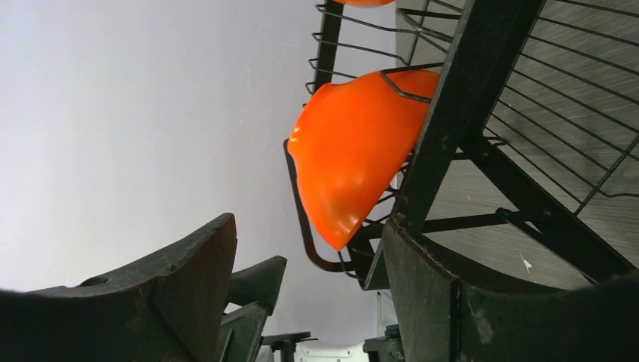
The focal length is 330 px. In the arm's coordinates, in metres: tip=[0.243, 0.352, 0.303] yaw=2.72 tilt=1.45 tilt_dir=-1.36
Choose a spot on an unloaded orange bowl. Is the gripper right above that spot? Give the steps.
Unloaded orange bowl: pixel (358, 124)
Spot straight below the gripper: (344, 224)
Error right in the image ≈ 0.012 m
Error up in the image ≈ 0.045 m
Image right, in the arm's axes = (cos(yaw), sin(yaw)) = (cos(2.72), sin(2.72)) = (-0.912, 0.409)
Image up, in the arm's axes = (-sin(yaw), cos(yaw)) = (-0.409, -0.912)
Move = error right × image right + error up × image up = 0.012 × (-0.912, 0.409) + 0.045 × (-0.409, -0.912) = (-0.029, -0.036) m
Goal = tip + move = (0.243, 0.352) + (-0.029, -0.036) = (0.214, 0.316) m
Length of the move = √((-0.029)² + (-0.036)²) = 0.046 m
Lined up (within 0.02 m)? 0.046 ≥ 0.02, so no
